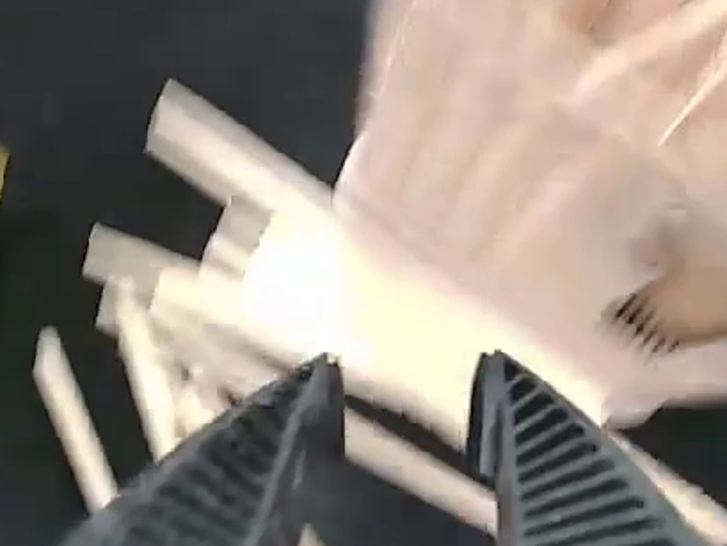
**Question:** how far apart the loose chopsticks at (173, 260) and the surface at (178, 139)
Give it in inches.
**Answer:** 1.7in

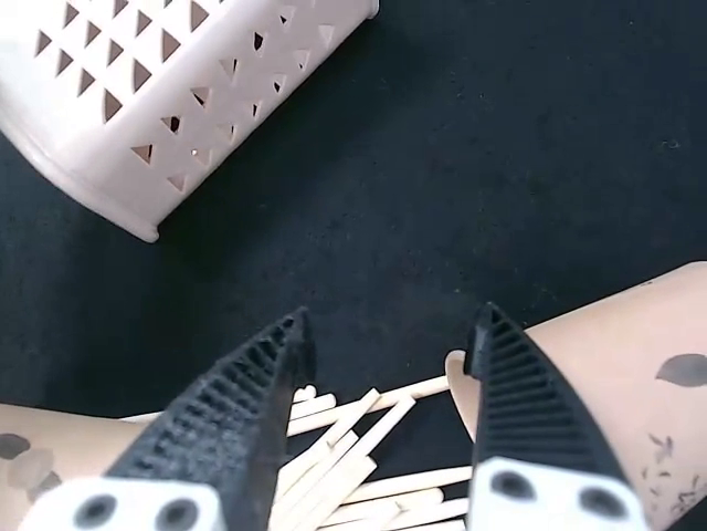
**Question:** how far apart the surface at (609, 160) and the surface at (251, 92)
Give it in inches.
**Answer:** 6.2in

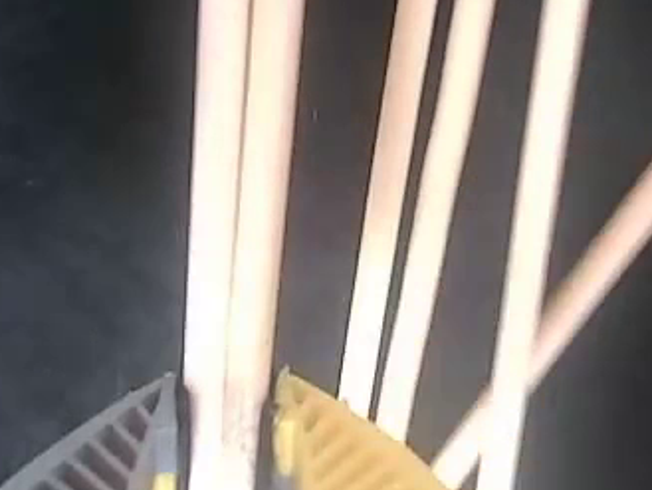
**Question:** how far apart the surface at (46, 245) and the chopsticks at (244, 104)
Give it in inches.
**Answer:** 2.3in

